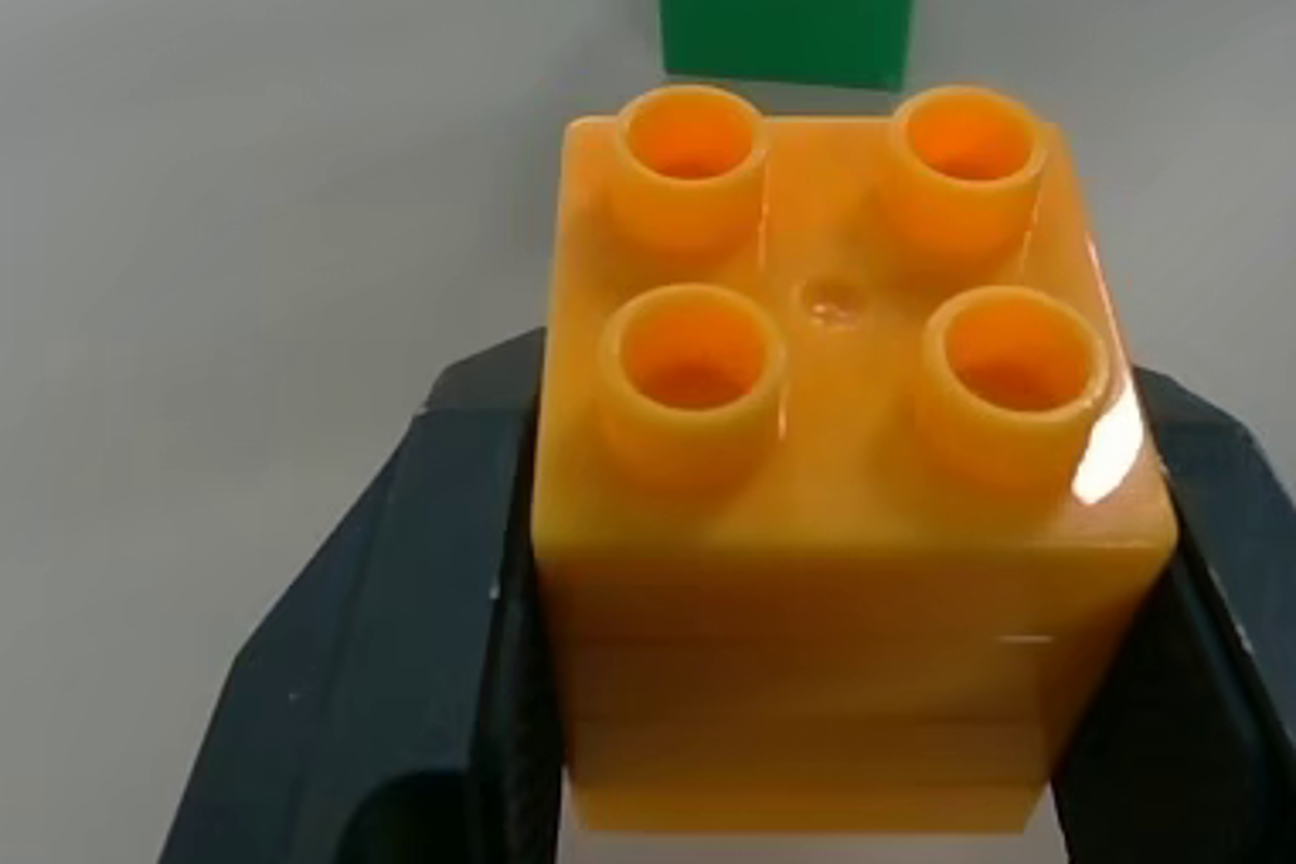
In reality, the small yellow-orange studded plastic block is 0.03 m wide.
The small yellow-orange studded plastic block sits 0.07 m from the camera.
